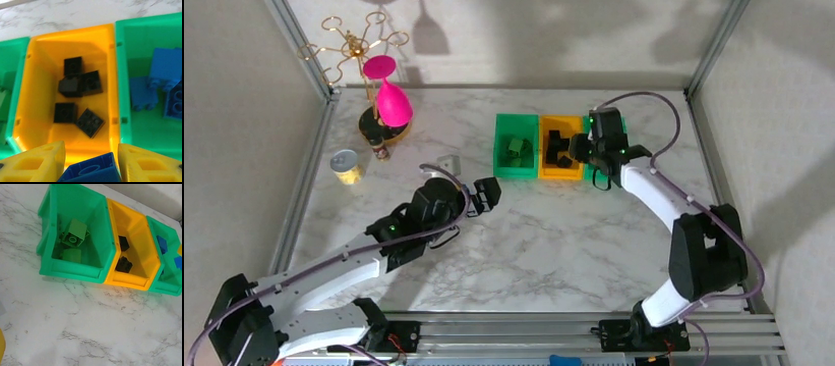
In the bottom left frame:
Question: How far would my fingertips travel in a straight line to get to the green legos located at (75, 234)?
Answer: 247 millimeters

